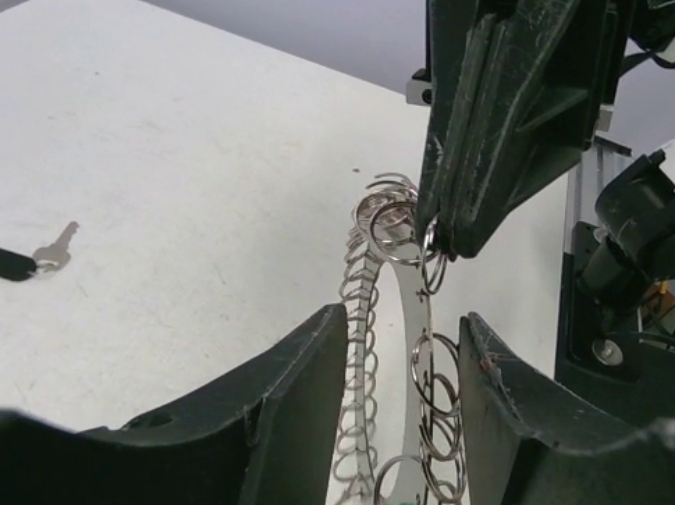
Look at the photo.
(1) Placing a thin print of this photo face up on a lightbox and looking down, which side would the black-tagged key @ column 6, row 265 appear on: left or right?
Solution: Left
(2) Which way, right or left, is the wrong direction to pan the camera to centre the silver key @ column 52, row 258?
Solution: Right
